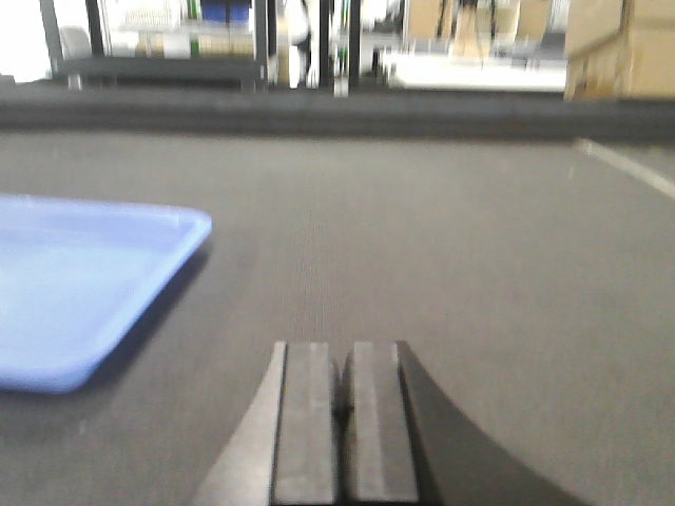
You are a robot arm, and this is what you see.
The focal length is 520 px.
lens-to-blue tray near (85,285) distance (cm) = 44
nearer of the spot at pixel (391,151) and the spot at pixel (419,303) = spot at pixel (419,303)
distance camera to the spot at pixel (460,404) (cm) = 33
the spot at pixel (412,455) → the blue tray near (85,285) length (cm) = 42
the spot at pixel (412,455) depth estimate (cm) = 8
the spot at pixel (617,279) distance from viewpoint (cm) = 47
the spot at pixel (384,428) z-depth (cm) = 9
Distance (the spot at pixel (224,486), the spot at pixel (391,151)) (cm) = 86
